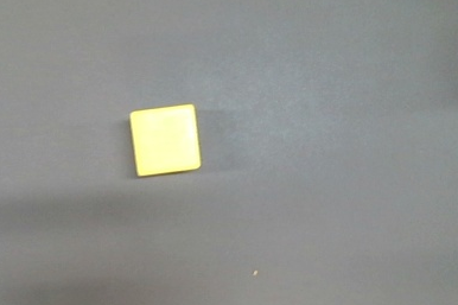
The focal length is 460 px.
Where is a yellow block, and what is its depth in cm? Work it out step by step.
Pixel: (165, 139)
Edges: (130, 145), (200, 136)
Size in pixels = √((200 − 130)² + (145 − 136)²) = 71 px
Physical size ≈ 5.4 cm
Distance = focal length × physical size ÷ size in pixels = 460 × 5.4 ÷ 71 = 35.0 cm
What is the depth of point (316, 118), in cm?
39.1
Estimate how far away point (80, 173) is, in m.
0.40
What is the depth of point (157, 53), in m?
0.39
